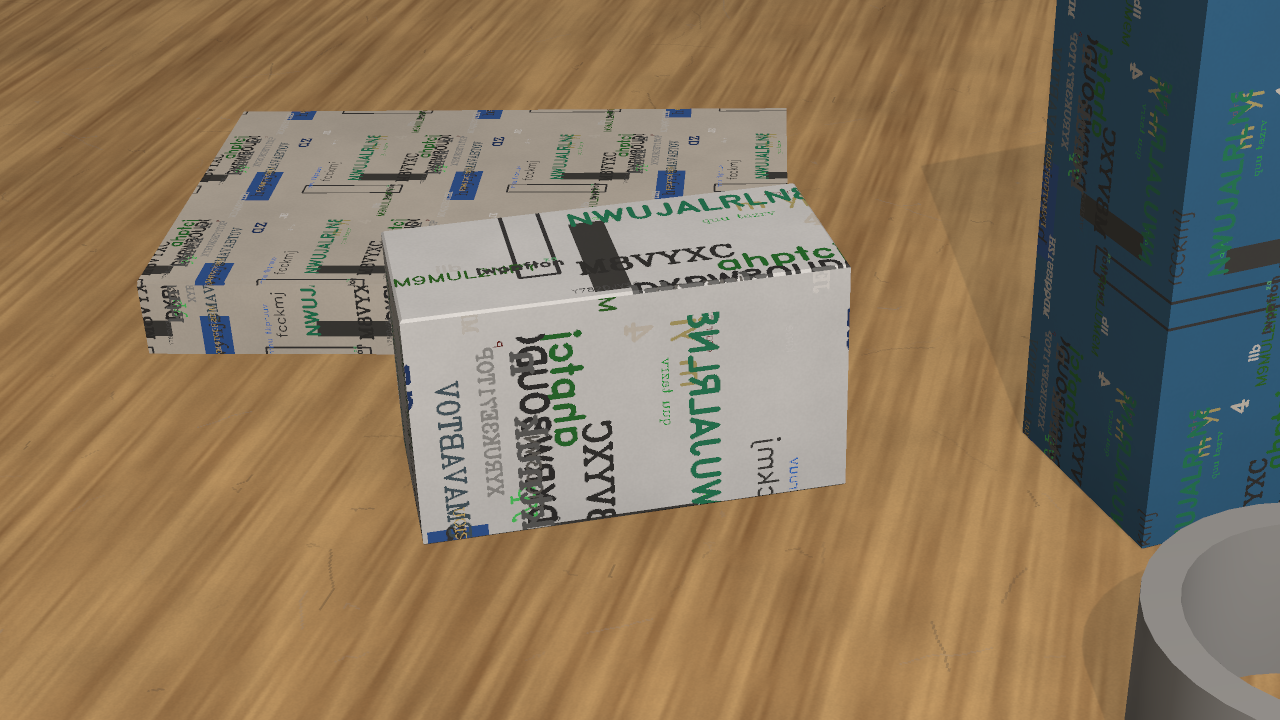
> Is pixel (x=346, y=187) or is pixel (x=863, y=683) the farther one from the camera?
Pixel (x=346, y=187) lies farther out.
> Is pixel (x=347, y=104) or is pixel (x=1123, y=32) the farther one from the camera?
Pixel (x=347, y=104) lies farther out.
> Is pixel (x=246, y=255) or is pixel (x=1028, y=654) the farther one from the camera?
Pixel (x=246, y=255) lies farther out.
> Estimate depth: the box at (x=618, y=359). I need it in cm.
Close to 54.7cm.
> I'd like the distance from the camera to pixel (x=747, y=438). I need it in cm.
It's about 57.0cm away.
